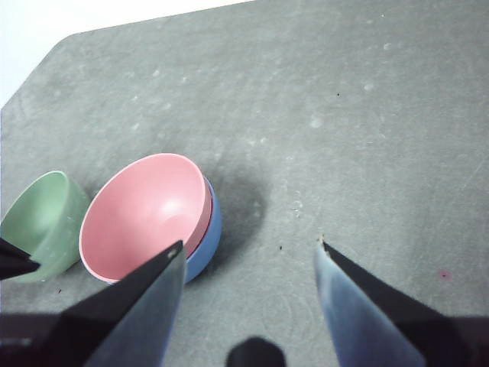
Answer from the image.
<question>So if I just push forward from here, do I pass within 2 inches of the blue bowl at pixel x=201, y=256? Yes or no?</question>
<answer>No</answer>
